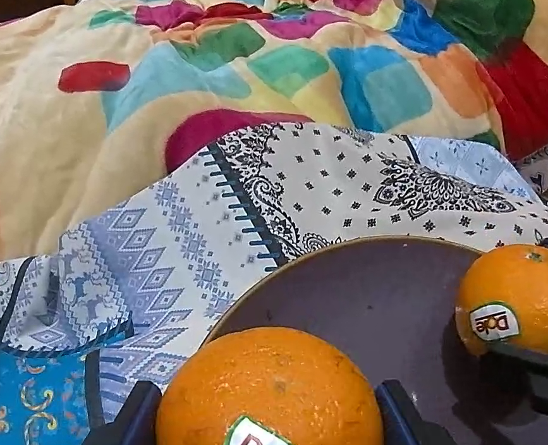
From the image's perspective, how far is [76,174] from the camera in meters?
0.310

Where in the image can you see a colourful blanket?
(205,70)

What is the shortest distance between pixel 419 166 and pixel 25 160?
333mm

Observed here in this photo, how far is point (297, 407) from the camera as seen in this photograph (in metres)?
0.082

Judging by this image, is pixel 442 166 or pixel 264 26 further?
pixel 264 26

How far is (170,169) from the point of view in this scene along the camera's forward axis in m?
0.287

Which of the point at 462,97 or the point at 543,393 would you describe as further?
the point at 462,97

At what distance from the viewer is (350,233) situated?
257 millimetres

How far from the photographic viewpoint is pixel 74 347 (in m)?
0.248

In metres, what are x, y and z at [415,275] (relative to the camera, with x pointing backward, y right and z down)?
(-0.170, 0.065, 0.023)

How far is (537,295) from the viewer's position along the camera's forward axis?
0.354ft

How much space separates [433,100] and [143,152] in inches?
12.47

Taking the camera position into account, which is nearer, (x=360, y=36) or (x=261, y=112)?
(x=261, y=112)

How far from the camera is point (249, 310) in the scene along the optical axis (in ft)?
0.505

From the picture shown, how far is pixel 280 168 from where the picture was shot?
0.280 m

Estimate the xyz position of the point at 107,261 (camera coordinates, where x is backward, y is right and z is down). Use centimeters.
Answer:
(-26.2, -12.0, 2.5)

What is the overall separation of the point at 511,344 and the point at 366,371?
0.200 feet

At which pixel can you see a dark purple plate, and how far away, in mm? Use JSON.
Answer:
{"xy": [370, 297], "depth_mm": 165}

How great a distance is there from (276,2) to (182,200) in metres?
0.657
